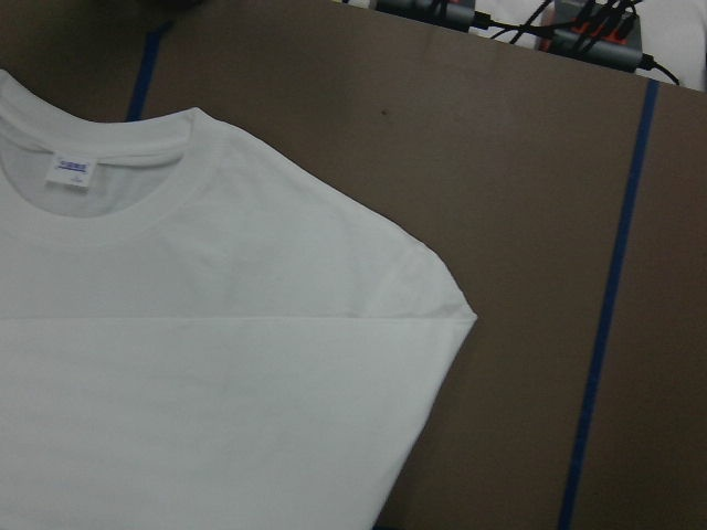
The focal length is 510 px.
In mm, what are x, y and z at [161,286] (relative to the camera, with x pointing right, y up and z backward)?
(-145, -17, -383)

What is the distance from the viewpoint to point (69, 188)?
38.0cm

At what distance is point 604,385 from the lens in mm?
413

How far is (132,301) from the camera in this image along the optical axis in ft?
1.247

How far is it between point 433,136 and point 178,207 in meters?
0.207

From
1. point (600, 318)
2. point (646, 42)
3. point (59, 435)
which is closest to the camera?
point (59, 435)

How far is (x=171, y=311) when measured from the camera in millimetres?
382

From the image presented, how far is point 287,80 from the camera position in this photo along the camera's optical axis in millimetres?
400

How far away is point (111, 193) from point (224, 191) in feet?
0.275

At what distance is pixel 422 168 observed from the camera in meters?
0.407

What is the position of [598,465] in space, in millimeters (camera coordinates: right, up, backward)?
(195, -162, -409)

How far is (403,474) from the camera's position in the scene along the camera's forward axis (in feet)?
1.291

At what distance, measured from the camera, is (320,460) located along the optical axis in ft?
1.265

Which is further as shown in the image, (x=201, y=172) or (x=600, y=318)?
(x=600, y=318)

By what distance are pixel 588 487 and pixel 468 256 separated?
0.208m

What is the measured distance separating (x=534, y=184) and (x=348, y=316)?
0.185 metres

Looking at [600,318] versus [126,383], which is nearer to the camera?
[126,383]

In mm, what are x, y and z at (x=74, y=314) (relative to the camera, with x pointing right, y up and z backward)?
(-206, -37, -376)

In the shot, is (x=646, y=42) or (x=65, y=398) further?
(x=646, y=42)

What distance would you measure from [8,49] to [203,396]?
0.299 m

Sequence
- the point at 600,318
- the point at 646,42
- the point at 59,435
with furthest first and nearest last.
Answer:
the point at 646,42 > the point at 600,318 > the point at 59,435

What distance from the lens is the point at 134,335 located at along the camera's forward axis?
0.379m

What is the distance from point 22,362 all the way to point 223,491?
0.174 meters
